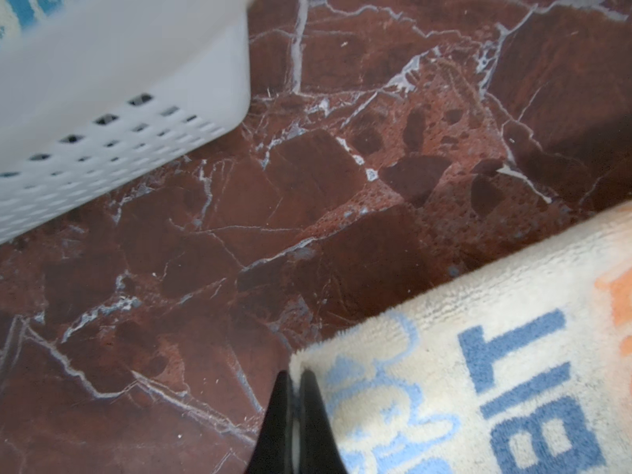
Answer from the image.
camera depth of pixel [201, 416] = 6in
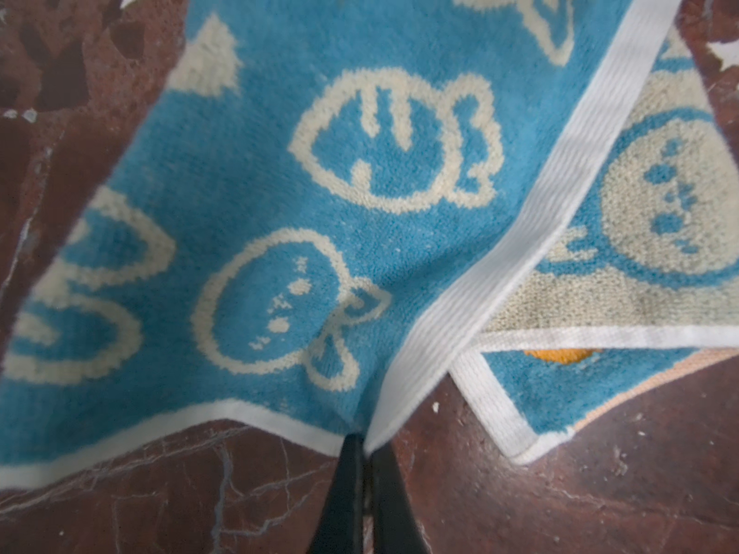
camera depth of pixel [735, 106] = 4in
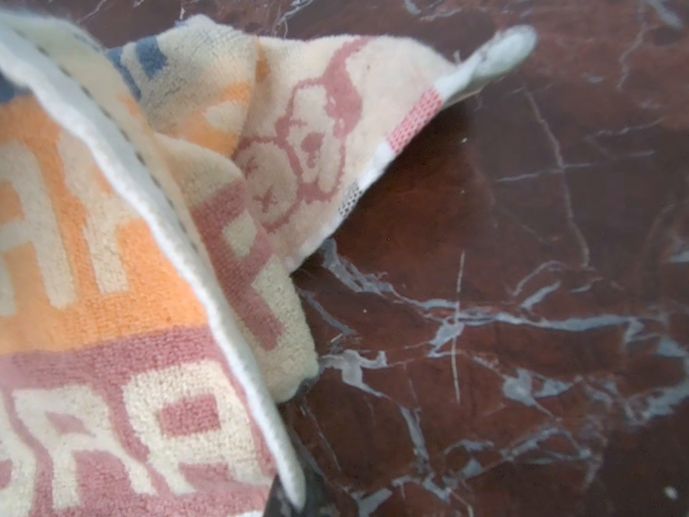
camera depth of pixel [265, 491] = 4in
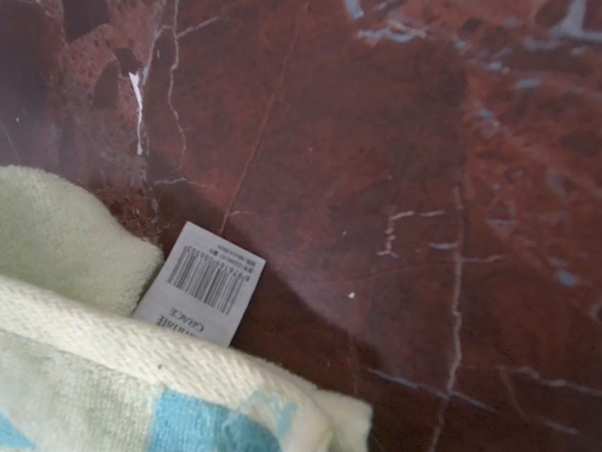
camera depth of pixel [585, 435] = 3in
